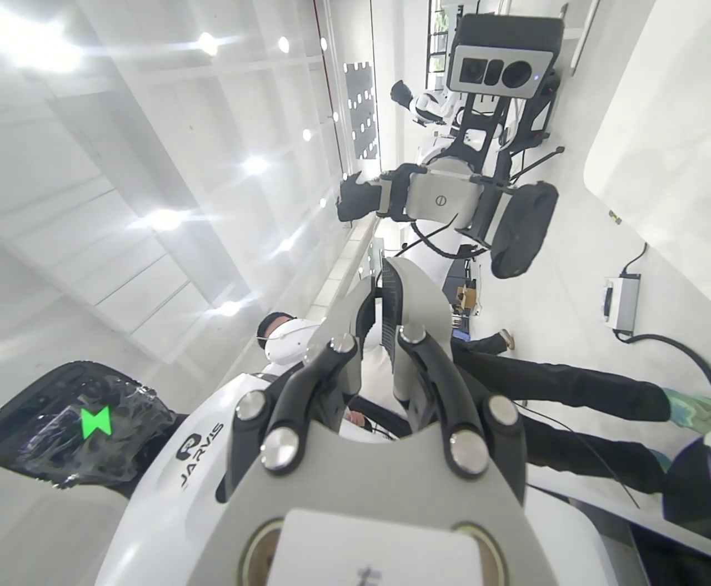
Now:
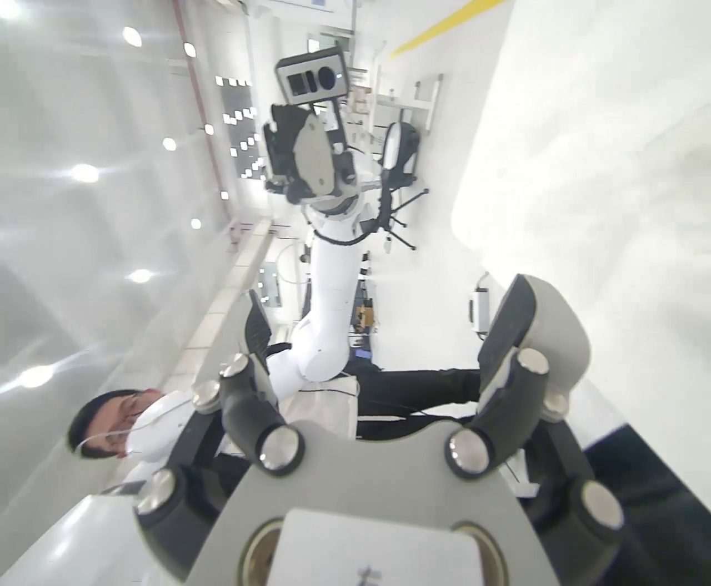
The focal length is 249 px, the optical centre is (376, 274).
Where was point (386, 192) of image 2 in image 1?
[505, 156]
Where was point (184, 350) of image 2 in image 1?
[311, 306]
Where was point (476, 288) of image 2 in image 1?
[622, 273]
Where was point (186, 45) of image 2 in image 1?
[322, 40]
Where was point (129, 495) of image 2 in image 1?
[264, 381]
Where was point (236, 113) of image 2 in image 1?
[358, 96]
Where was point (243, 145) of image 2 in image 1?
[362, 127]
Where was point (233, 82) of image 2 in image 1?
[357, 65]
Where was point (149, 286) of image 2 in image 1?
[291, 253]
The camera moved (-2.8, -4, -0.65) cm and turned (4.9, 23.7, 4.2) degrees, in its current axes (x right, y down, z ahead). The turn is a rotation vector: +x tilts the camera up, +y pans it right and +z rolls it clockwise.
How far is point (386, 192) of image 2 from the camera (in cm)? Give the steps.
In image 1: (505, 156)
Lens distortion: small
With the camera's turn undone = (505, 156) rotated by (-4.9, -23.7, -4.2) degrees = (383, 187)
Shift in y = 187 - 192 = -5 px, too small to triangulate
Depth ≈ 276.4 cm
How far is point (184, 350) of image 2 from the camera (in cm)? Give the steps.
In image 1: (311, 306)
Lens distortion: small
With the camera's turn undone = (311, 306) rotated by (-4.9, -23.7, -4.2) degrees = (181, 349)
Shift in x = 181 - 184 = -3 px, too small to triangulate
Depth ≈ 486.0 cm
